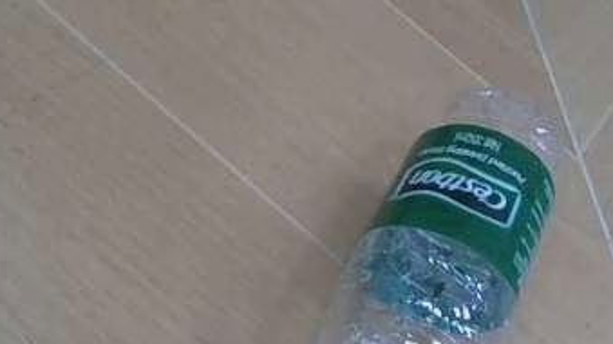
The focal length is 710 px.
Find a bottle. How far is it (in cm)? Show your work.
Location: (429, 285)
Opposite edges: (359, 243), (518, 291)
Span in pixels = sqrt((518 - 359)^2 + (291 - 243)^2) = 166 px
True span ≈ 5.7 cm
Depth = focal length * true span / span in pixels = 710 * 5.7 / 166 = 24.4 cm
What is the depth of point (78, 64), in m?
0.289
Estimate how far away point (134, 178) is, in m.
0.272
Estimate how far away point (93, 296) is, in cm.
24.4
